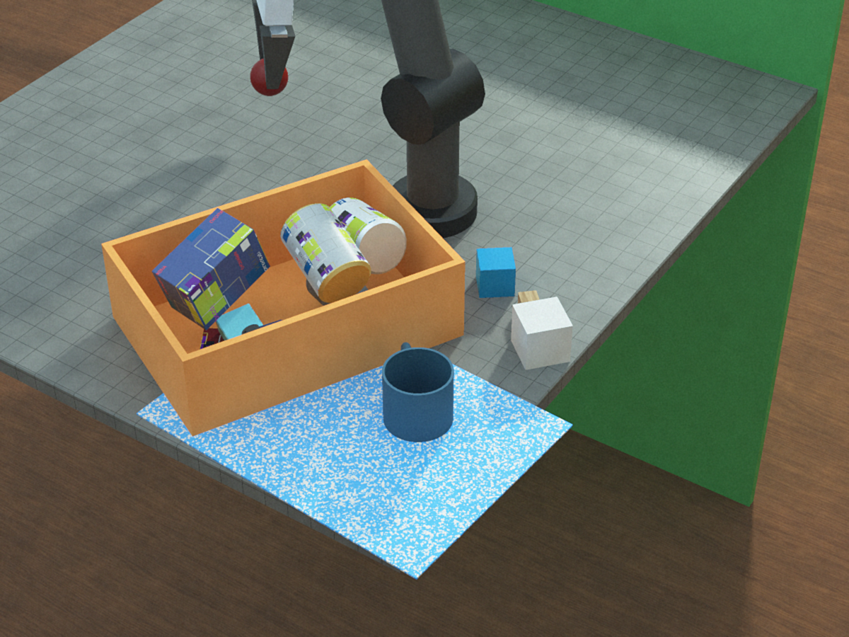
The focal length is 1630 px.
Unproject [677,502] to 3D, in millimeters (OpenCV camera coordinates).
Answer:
(493, 359, 3178)

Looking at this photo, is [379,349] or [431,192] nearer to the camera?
[379,349]

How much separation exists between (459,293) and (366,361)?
0.145m

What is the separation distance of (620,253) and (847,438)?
4.158ft

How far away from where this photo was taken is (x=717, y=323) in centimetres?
295.8

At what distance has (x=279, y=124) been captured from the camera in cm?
249.6

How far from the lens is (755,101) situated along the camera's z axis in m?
2.544

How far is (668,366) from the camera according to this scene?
10.120ft

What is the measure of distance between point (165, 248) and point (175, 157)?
357 millimetres

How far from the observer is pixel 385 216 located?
2.093 meters

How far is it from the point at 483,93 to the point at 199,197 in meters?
0.451

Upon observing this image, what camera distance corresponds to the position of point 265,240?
2183 millimetres

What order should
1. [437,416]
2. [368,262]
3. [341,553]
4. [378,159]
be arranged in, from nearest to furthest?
[437,416]
[368,262]
[378,159]
[341,553]

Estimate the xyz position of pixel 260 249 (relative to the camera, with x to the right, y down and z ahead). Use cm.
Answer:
(-20.6, -8.7, 204.8)

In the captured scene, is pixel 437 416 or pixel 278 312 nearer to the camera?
pixel 437 416

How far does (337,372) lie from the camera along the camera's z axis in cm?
202.9

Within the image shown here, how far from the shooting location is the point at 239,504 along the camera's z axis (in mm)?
3175
